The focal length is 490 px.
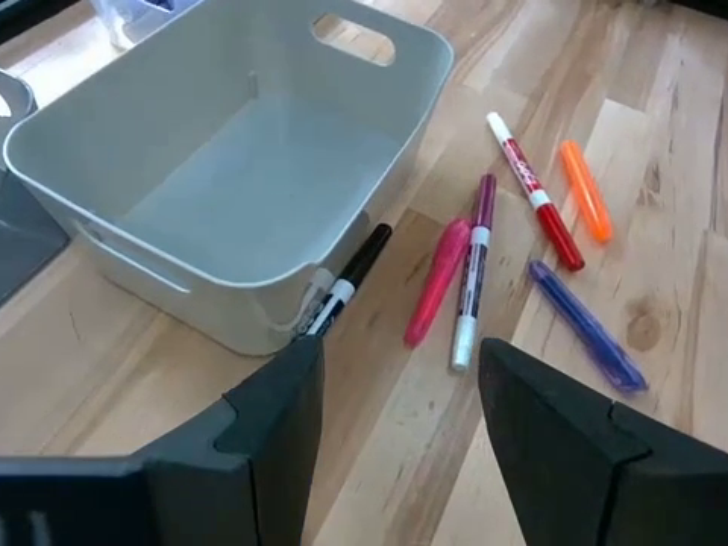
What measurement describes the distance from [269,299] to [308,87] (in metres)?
0.214

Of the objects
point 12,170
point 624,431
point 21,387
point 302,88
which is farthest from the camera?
point 302,88

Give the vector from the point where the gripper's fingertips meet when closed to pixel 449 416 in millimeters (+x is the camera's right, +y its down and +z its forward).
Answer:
(34, 56, 148)

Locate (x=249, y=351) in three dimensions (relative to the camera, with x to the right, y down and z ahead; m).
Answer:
(-0.059, 0.040, 0.251)

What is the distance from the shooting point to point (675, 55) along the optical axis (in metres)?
0.517

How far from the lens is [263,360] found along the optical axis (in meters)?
0.261

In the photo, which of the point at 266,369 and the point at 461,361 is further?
the point at 461,361

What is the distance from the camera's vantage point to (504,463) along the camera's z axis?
0.302 ft

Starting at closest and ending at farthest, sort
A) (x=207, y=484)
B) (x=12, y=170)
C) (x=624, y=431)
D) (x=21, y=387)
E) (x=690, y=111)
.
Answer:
1. (x=207, y=484)
2. (x=624, y=431)
3. (x=12, y=170)
4. (x=21, y=387)
5. (x=690, y=111)

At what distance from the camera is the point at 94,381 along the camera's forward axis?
24.4 centimetres

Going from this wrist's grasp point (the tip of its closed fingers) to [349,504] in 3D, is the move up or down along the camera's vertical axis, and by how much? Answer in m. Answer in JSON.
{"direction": "down", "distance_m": 0.088}

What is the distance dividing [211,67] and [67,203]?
0.162 m

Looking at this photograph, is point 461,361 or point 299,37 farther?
point 299,37

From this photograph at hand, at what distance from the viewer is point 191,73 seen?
0.300 meters

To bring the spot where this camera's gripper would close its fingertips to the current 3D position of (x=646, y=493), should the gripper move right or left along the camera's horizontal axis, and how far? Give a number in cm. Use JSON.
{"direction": "right", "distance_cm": 2.1}

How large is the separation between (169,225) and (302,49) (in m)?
0.150

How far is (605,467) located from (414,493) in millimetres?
189

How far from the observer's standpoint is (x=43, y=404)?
0.235 m

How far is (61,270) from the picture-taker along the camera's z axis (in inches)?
10.91

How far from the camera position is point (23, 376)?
0.792 feet

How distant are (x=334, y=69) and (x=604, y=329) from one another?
0.244 m

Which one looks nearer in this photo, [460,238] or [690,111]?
[460,238]

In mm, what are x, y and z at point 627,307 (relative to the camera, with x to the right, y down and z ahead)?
(169, 22, 313)

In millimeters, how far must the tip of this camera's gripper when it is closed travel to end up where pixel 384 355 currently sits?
166

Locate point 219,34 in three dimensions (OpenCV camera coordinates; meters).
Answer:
(-0.091, -0.150, 0.308)

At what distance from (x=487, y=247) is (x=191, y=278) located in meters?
0.185

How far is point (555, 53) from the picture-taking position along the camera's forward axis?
48.9 cm
